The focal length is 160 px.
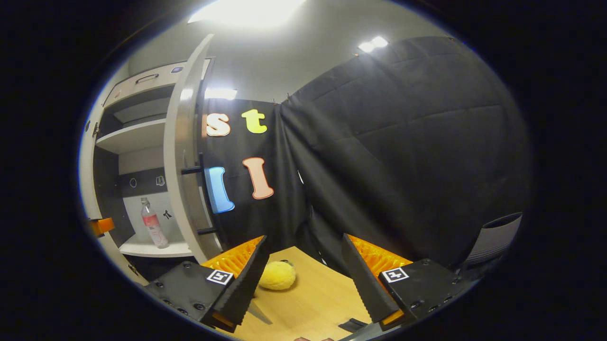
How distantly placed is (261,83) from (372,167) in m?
1.720

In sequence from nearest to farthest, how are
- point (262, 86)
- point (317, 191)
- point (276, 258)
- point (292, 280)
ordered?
1. point (292, 280)
2. point (276, 258)
3. point (317, 191)
4. point (262, 86)

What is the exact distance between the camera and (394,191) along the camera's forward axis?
612mm

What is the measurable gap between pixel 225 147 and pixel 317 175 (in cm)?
66.3

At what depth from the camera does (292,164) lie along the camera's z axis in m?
1.182

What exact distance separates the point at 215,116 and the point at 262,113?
0.457 metres

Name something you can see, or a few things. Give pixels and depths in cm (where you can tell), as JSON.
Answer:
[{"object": "bottle", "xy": [151, 227]}, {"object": "light wooden desk", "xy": [318, 298]}, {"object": "round yellow plush toy", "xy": [278, 275], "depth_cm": 48.2}]

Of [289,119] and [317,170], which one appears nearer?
[317,170]

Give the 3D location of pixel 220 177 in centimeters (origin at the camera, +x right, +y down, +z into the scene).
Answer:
(-49.2, 2.1, 78.1)

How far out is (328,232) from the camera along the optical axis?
39.75 inches

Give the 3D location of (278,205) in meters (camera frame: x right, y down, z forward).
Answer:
(-0.186, 0.258, 1.057)

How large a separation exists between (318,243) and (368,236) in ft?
1.489

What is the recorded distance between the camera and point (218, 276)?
0.192ft

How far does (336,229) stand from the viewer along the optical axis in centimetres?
93.7

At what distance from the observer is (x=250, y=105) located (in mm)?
1141

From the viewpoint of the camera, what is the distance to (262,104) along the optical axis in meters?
1.239

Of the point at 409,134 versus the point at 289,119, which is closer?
the point at 409,134

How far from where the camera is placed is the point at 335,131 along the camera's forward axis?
84.2 cm
